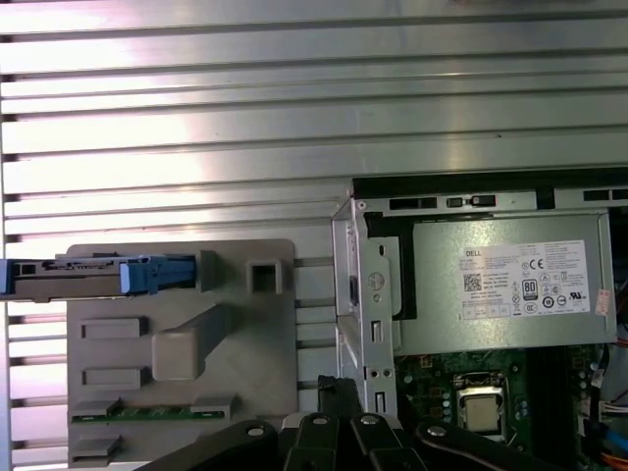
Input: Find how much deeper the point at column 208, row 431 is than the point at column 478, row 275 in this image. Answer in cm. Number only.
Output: 14.1
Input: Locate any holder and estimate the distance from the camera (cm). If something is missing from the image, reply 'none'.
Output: column 187, row 343, 23.2 centimeters
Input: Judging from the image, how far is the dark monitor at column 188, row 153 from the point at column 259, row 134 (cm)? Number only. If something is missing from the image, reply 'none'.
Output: none
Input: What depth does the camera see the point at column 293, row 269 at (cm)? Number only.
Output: 38.0
